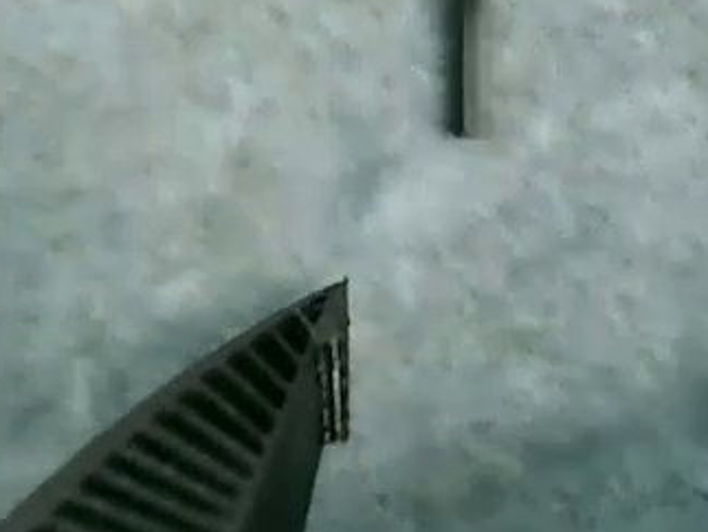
For this image, determine the depth of point column 500, row 216.
A) 12.4 in
B) 5.8 in
B
In this picture, how far from the camera is point column 126, row 269?
A) 15.8 in
B) 10.0 in
C) 6.4 in
C
Distance of point column 537, row 3 from the lens?
A) 3.3 in
B) 1.9 in
C) 1.1 in
D) 5.8 in
D
